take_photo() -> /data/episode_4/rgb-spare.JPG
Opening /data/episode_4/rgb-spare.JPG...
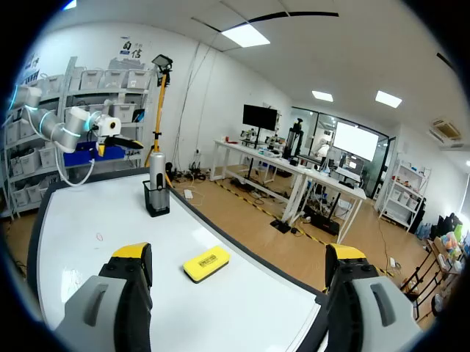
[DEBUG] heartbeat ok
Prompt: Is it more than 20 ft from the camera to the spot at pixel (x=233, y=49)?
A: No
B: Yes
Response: A

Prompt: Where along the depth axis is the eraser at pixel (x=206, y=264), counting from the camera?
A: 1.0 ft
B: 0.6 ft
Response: A

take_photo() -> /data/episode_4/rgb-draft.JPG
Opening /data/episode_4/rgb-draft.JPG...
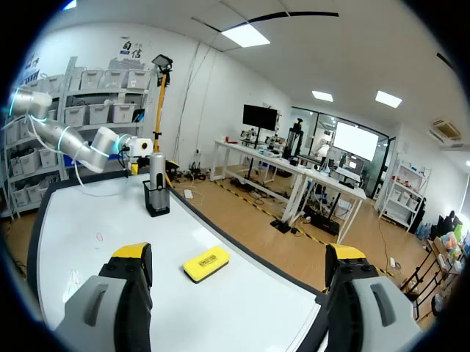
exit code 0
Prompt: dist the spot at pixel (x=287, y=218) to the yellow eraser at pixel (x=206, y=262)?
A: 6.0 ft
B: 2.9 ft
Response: A

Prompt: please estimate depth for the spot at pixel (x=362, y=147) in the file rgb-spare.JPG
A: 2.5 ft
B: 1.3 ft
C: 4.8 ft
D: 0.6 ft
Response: C

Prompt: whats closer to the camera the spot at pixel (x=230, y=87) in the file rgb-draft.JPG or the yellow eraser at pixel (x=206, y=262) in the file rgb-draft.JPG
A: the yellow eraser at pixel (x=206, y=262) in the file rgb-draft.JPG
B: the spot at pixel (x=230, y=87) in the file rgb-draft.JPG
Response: A

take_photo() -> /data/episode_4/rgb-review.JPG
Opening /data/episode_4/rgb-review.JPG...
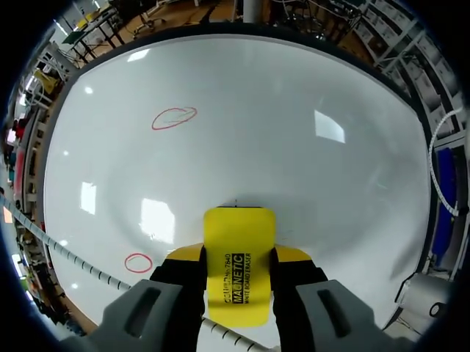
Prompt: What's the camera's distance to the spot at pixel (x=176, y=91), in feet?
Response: 0.5 ft

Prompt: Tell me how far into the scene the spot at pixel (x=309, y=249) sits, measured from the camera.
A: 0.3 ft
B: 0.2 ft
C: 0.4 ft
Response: C

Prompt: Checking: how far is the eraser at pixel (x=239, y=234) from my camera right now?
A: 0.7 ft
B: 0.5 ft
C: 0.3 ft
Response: C

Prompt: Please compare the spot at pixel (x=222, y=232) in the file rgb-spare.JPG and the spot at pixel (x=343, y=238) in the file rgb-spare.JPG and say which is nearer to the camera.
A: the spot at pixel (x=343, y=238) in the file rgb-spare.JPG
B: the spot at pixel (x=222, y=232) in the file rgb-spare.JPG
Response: B

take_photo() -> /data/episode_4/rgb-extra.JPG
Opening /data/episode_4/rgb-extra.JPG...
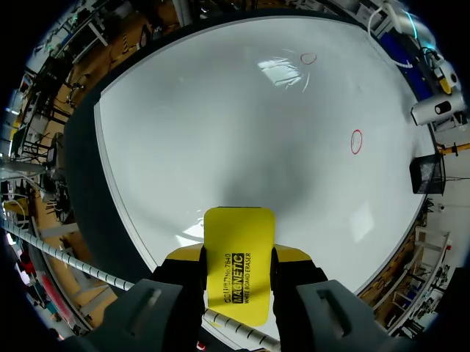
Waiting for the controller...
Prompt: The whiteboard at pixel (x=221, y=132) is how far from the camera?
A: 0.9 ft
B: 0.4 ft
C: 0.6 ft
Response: C

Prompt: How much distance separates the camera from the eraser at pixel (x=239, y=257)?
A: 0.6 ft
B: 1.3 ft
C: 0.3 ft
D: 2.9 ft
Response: C

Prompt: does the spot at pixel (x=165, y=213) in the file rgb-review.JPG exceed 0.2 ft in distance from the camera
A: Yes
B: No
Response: A

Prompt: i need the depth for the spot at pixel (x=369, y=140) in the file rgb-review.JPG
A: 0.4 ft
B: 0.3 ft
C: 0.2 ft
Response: A

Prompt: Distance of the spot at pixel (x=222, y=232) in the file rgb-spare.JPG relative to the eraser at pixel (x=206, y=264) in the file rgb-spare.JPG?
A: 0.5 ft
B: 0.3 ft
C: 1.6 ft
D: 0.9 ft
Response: A

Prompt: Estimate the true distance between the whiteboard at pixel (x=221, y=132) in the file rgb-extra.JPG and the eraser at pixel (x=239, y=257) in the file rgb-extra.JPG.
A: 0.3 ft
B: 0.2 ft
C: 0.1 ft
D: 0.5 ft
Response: D

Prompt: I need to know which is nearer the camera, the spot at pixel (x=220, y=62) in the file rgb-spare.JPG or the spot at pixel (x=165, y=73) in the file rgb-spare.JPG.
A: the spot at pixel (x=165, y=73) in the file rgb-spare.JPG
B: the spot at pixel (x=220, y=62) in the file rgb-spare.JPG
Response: A

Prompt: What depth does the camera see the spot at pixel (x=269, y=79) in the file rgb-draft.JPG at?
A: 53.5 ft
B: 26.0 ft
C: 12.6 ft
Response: C

